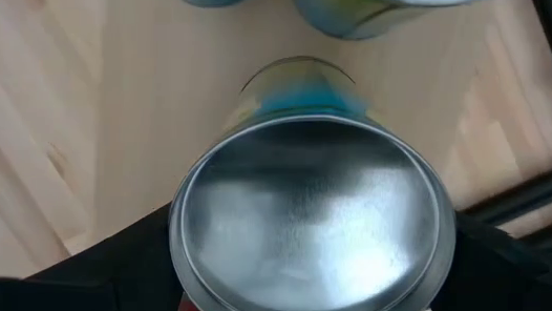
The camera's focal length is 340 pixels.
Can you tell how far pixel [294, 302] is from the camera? Its depth is about 8.5 cm.
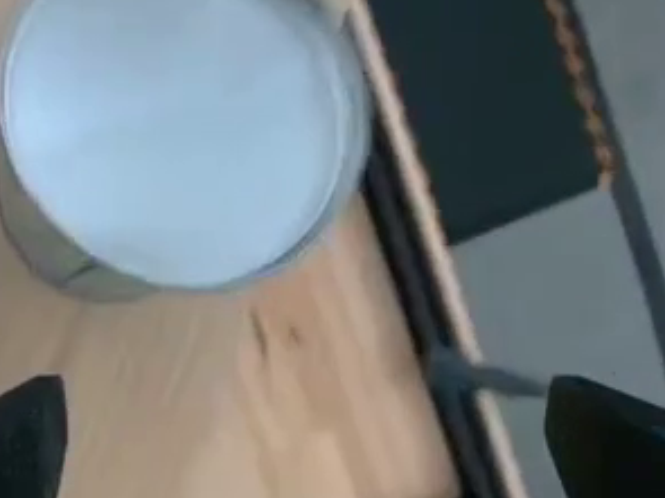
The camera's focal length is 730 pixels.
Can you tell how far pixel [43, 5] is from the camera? Its depth is about 12.3 cm.
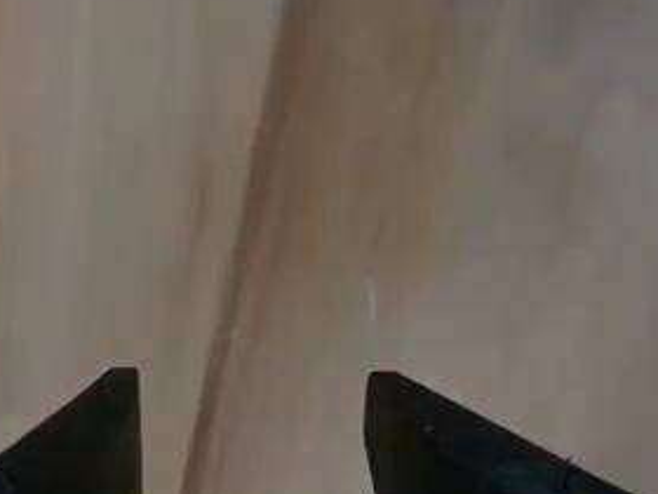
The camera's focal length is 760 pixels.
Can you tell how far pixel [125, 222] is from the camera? Its depth is about 18.5 cm.
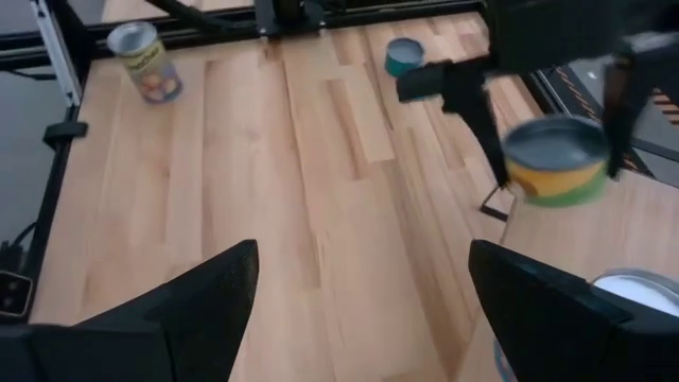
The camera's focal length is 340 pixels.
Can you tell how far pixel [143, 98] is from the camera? Its depth is about 55.8 cm.
